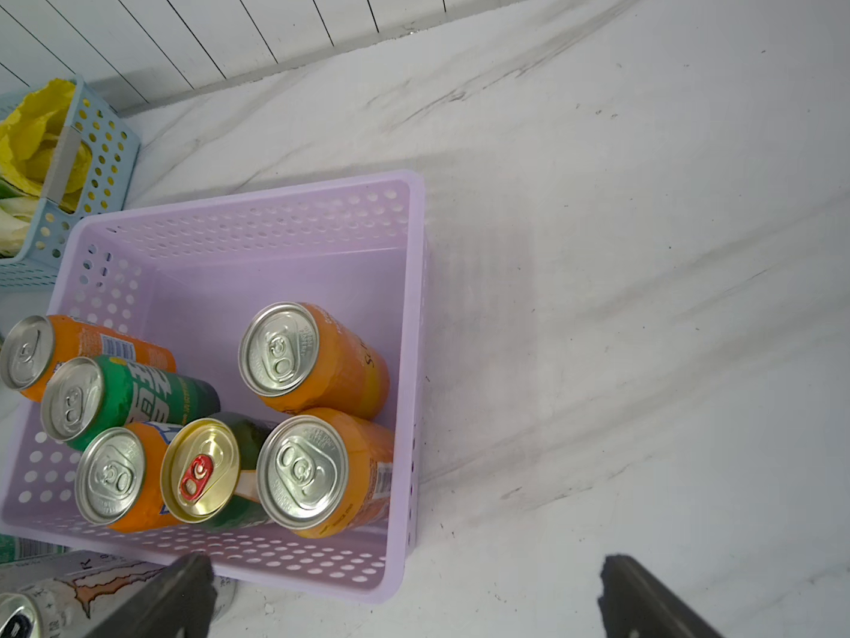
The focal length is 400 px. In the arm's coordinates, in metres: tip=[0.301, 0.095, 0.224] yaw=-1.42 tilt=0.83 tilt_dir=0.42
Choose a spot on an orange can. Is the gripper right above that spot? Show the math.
Orange can: pixel (308, 365)
Going straight down, the gripper lands at: (490, 523)
Gap right in the image ~ -0.088 m
Gap up in the image ~ 0.082 m
Image right, in the arm's axes = (cos(yaw), sin(yaw)) = (cos(-1.42), sin(-1.42)) = (0.150, -0.989)
Image up, in the arm's axes = (-sin(yaw), cos(yaw)) = (0.989, 0.150)
Move = gap right * image right + gap up * image up = -0.088 * (0.150, -0.989) + 0.082 * (0.989, 0.150) = (0.068, 0.099) m
New position = tip + move = (0.301, 0.095) + (0.068, 0.099) = (0.369, 0.194) m
Distance to move = sqrt(0.068**2 + 0.099**2) = 0.120 m
Lined up (within 0.02 m)? 0.120 >= 0.02, so no
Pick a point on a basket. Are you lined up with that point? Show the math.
Basket: pixel (171, 273)
Going straight down, the gripper lands at: (490, 523)
Gap right in the image ~ -0.325 m
Gap up in the image ~ 0.227 m
Image right, in the arm's axes = (cos(yaw), sin(yaw)) = (cos(-1.42), sin(-1.42)) = (0.150, -0.989)
Image up, in the arm's axes = (-sin(yaw), cos(yaw)) = (0.989, 0.150)
Move = gap right * image right + gap up * image up = -0.325 * (0.150, -0.989) + 0.227 * (0.989, 0.150) = (0.176, 0.355) m
New position = tip + move = (0.301, 0.095) + (0.176, 0.355) = (0.477, 0.450) m
Distance to move = sqrt(0.176**2 + 0.355**2) = 0.396 m
Lined up (within 0.02 m)? 0.396 >= 0.02, so no
